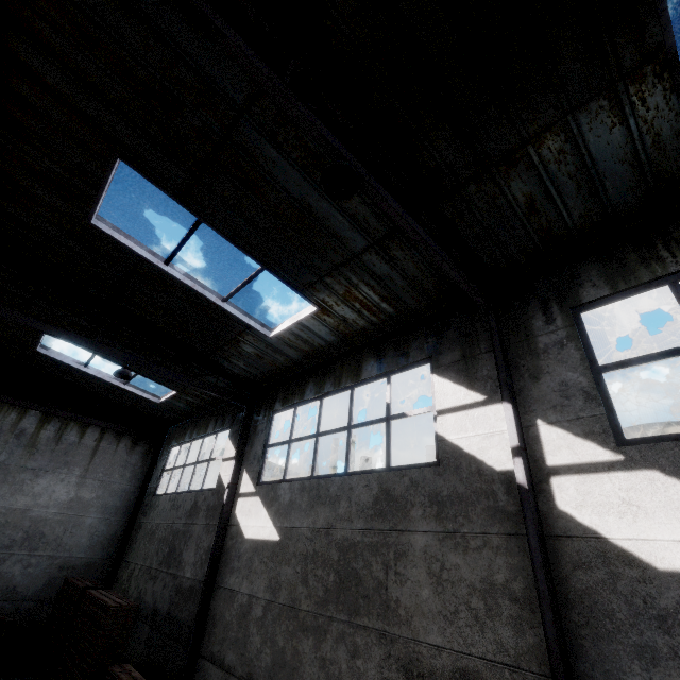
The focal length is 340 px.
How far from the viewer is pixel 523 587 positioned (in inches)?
163

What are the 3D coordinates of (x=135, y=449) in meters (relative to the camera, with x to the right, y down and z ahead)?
(-9.27, 4.98, 15.41)

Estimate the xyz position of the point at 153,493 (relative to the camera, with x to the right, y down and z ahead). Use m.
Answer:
(-7.85, 6.46, 14.31)

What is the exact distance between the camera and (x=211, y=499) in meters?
10.5

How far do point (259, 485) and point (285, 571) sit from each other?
8.15 ft

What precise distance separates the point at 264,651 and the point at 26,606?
1101 centimetres

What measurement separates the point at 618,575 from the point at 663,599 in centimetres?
35

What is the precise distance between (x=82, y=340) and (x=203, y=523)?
6.27m

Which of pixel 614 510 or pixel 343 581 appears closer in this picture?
pixel 614 510

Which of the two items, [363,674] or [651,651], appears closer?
[651,651]

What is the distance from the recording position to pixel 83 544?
13164mm

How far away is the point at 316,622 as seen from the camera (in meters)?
6.02

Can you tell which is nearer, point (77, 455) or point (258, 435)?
point (258, 435)

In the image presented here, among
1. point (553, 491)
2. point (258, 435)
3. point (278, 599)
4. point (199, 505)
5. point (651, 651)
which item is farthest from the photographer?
point (199, 505)

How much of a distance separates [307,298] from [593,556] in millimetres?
6052

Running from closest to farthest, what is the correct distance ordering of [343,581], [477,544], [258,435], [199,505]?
[477,544] < [343,581] < [258,435] < [199,505]

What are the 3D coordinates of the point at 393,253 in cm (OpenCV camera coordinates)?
(97, -156, 612)

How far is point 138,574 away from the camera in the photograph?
1202 centimetres

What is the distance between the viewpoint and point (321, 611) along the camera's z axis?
238 inches

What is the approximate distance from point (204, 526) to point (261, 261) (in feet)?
27.2

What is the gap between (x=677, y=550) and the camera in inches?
134

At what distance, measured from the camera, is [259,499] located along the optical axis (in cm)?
876

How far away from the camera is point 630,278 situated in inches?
187
